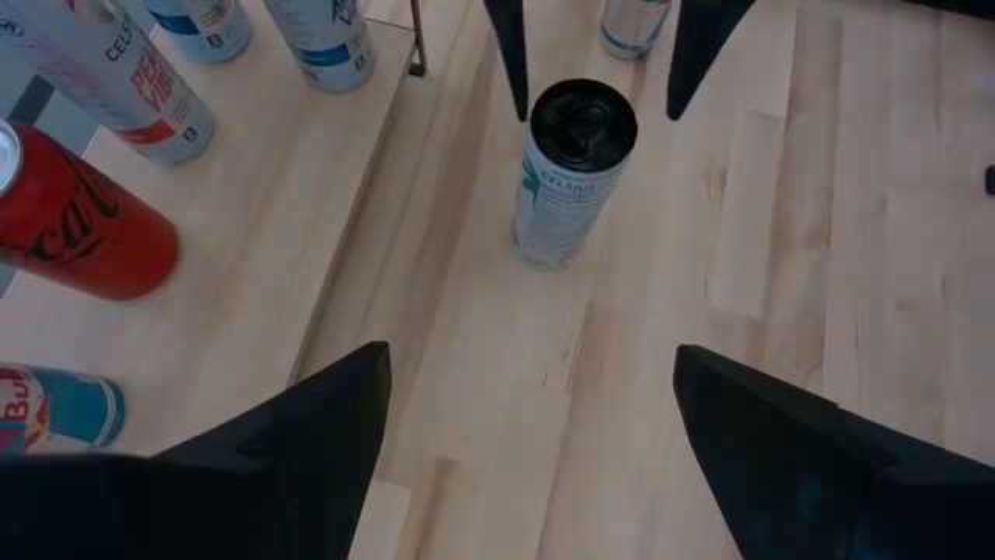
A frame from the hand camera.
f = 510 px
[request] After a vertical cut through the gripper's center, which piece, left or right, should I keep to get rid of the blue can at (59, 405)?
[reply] right
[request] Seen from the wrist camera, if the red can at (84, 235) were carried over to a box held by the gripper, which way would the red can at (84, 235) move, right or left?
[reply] right
